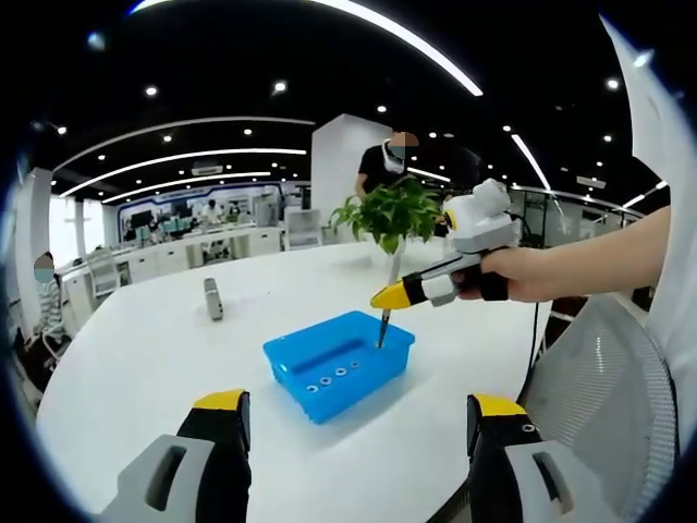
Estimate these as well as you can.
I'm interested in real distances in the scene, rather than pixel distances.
The spot at pixel (266, 290) and the spot at pixel (314, 412): distance? Use a full sentence.
The direct distance between the spot at pixel (266, 290) and the spot at pixel (314, 412) works out to 47.8 centimetres.
Guess how far the spot at pixel (423, 335) is from the lens. Use a full sentence.
The estimated depth of the spot at pixel (423, 335) from the camera is 40.0 centimetres.
depth of the spot at pixel (524, 373)
Use a full sentence.
In camera coordinates, the spot at pixel (524, 373) has a depth of 26.9 centimetres.
Between the spot at pixel (274, 399) and the spot at pixel (478, 104), what's closest to the camera? Use a full sentence.
Of the spot at pixel (274, 399) and the spot at pixel (478, 104), the camera is closer to the spot at pixel (274, 399).
Give me the range from the camera to the spot at pixel (314, 412). Use a full sentence.
The camera sees the spot at pixel (314, 412) at a depth of 20.5 centimetres.
